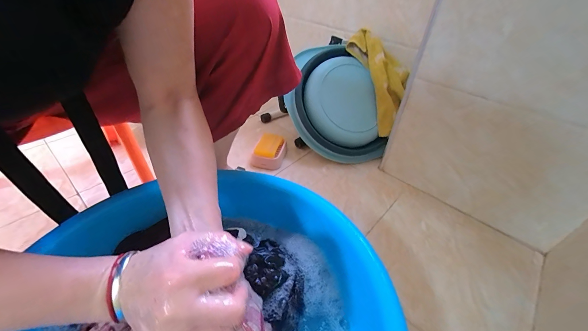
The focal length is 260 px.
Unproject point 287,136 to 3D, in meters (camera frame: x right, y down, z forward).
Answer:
(-0.021, -0.104, 0.923)

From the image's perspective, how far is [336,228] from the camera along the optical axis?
414mm

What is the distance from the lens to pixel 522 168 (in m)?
0.572

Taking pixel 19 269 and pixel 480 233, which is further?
pixel 480 233

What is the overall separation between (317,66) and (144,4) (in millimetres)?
599

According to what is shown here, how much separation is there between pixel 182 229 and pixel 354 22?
85.5cm

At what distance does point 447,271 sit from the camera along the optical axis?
54.3 cm

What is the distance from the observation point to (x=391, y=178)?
75.4cm

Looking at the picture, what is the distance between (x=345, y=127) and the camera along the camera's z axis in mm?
749

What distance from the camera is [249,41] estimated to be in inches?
12.67

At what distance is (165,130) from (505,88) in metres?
0.574

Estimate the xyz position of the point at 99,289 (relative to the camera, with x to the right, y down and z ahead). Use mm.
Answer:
(-163, 103, 218)

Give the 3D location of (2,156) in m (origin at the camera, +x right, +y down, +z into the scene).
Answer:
(-0.377, -0.012, 0.336)

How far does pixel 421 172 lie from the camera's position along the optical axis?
0.705m

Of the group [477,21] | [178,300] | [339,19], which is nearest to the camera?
[178,300]

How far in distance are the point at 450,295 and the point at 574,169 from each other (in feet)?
1.202

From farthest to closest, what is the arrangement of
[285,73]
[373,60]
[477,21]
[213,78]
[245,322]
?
1. [373,60]
2. [477,21]
3. [285,73]
4. [213,78]
5. [245,322]

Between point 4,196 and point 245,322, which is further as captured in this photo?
point 4,196

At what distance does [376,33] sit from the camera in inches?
32.36

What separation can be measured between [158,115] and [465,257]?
652 mm

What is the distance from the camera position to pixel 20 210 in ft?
2.004

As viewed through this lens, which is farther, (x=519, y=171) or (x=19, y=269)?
(x=519, y=171)

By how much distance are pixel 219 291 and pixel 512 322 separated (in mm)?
559
